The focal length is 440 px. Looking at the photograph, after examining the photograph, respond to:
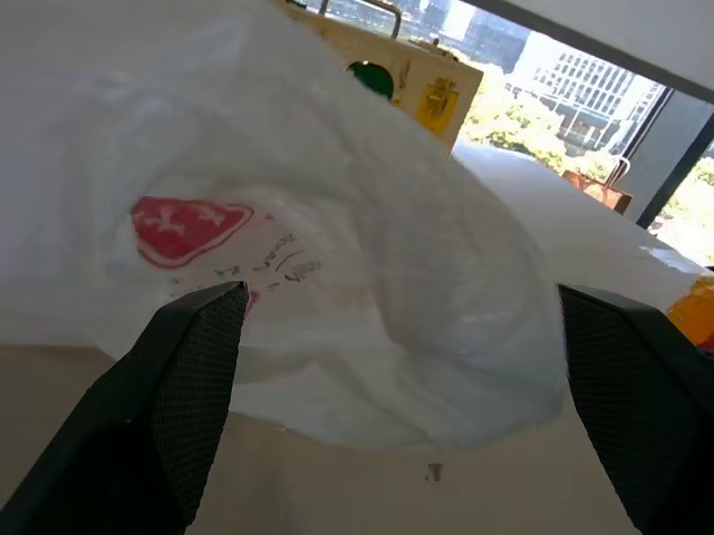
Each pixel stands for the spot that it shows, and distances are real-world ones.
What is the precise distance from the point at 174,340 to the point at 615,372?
0.244ft

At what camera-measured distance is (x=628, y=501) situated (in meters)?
0.07

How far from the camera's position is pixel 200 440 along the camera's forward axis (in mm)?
72

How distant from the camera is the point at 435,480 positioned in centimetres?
17.5

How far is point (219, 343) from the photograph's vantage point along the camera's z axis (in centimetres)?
8.1

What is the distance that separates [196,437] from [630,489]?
69mm

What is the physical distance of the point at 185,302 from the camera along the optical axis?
7.7 centimetres

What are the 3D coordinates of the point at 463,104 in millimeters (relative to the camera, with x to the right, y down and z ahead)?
(130, -207, 550)

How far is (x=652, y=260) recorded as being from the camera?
0.56 metres

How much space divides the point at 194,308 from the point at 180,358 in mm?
11

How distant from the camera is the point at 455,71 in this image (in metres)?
0.52

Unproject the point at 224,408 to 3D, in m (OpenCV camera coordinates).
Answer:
(-0.026, 0.027, 0.084)

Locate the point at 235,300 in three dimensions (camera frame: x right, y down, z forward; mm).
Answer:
(-24, 6, 87)

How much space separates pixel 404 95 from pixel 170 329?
1.627 ft

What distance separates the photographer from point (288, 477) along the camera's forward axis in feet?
0.52

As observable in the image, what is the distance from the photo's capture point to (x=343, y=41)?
45.4 cm
